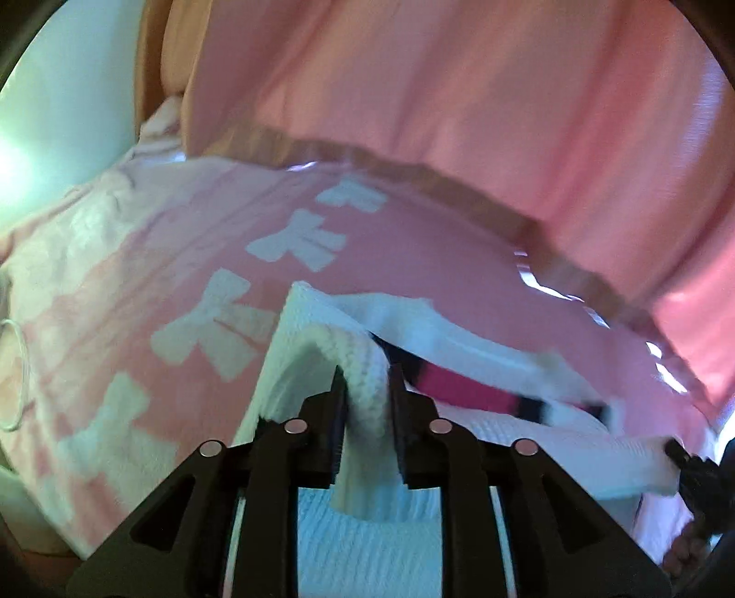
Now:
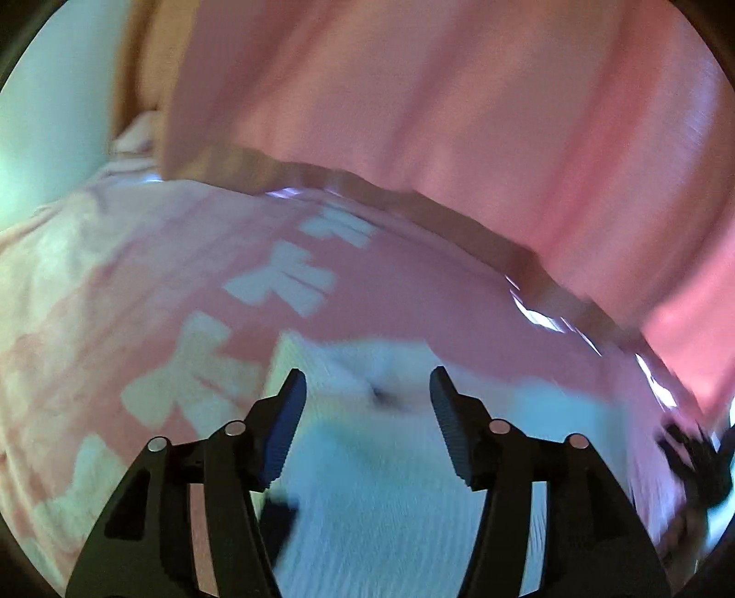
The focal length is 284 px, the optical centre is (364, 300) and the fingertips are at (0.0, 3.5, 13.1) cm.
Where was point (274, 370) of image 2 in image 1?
[286, 314]
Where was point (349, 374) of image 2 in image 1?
[350, 321]
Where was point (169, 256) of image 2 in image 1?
[197, 223]
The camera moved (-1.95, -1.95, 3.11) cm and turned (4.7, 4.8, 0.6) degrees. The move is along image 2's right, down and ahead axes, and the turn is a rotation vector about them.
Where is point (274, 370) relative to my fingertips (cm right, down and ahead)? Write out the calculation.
Match in image 1: (286, 314)
Lens distortion: too large to triangulate
Depth by eye ≈ 20.1 cm
Right of the camera ≈ -6.7 cm
Down from the camera ≈ 5.2 cm
From the fingertips = (right, down, depth) − fingertips = (-6.7, 5.2, 20.1) − (0.0, 3.5, 13.1) = (-6.7, 1.7, 7.0) cm
Between the fingers? no
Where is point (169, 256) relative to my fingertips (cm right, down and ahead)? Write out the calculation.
Match in image 1: (197, 223)
Lens distortion: too large to triangulate
Depth by eye ≈ 24.3 cm
Right of the camera ≈ -20.3 cm
Down from the camera ≈ -4.5 cm
From the fingertips = (right, down, depth) − fingertips = (-20.3, -4.5, 24.3) − (0.0, 3.5, 13.1) = (-20.3, -8.0, 11.2) cm
Between the fingers? no
